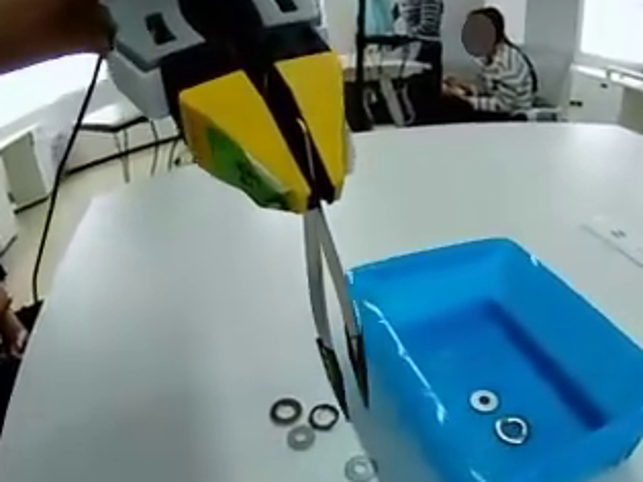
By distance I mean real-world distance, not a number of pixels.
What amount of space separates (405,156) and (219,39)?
1.745 ft

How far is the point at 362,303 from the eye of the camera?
24.2 centimetres

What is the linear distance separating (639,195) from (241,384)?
0.569 metres

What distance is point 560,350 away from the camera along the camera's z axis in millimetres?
230

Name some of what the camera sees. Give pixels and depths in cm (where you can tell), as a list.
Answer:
- tweezers [317, 288]
- person [497, 64]: 206.1 cm
- container [595, 356]: 20.1 cm

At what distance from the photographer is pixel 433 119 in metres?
2.323

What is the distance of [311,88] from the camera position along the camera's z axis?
0.404 feet

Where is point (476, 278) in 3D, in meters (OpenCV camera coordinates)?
(0.108, 0.025, 0.289)

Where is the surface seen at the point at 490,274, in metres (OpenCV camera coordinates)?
(0.119, 0.022, 0.289)

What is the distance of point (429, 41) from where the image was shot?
2.041 meters

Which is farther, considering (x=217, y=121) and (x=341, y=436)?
(x=341, y=436)

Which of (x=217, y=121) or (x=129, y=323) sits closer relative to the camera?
(x=217, y=121)

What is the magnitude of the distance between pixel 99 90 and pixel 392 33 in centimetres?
316.5

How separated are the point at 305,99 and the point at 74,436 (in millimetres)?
252

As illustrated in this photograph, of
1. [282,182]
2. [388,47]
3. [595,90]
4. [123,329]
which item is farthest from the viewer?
[595,90]

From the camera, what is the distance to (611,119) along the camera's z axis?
8.319 feet

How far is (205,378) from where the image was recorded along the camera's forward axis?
0.267 metres

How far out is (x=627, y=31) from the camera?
3.760 meters
